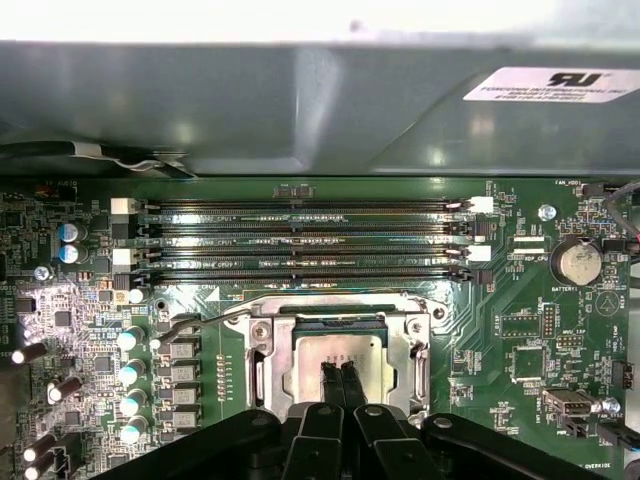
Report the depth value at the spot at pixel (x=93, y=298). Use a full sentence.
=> The estimated depth of the spot at pixel (x=93, y=298) from the camera is 0.18 m.
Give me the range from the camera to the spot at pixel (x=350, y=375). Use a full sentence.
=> The distance between the lens and the spot at pixel (x=350, y=375) is 0.16 m.
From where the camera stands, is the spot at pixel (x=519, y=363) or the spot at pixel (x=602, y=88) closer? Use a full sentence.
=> In this photo, of the spot at pixel (x=519, y=363) and the spot at pixel (x=602, y=88), the one closer to the camera is the spot at pixel (x=602, y=88).
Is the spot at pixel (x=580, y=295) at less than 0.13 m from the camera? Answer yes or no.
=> no
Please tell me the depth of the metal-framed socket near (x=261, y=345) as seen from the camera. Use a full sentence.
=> From where the picture was taken, the metal-framed socket near (x=261, y=345) is about 0.18 m away.
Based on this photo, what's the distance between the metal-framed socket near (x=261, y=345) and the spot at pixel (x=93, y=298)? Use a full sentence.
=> Measured in 3D, the distance from the metal-framed socket near (x=261, y=345) to the spot at pixel (x=93, y=298) is 0.08 m.
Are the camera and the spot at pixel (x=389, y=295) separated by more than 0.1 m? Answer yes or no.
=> yes
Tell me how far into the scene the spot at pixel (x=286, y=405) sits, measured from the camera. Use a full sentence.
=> By my estimate, the spot at pixel (x=286, y=405) is 0.18 m from the camera.
